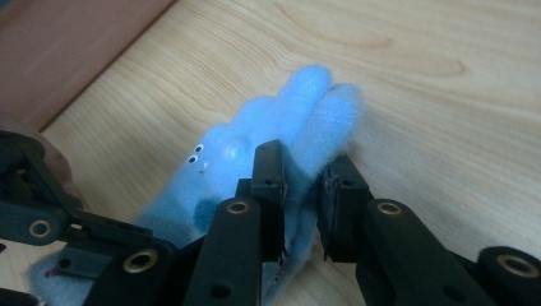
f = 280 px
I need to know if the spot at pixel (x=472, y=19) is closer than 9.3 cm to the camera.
no
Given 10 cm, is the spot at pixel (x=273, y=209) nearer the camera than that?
yes
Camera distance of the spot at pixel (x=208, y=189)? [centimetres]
I'd estimate 11.0 cm.
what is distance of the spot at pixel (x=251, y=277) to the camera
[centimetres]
That's 5.0 cm.
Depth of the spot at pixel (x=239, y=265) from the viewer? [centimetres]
I'd estimate 5.2 cm.
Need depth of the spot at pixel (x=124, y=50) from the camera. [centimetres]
It's 25.0 cm away.
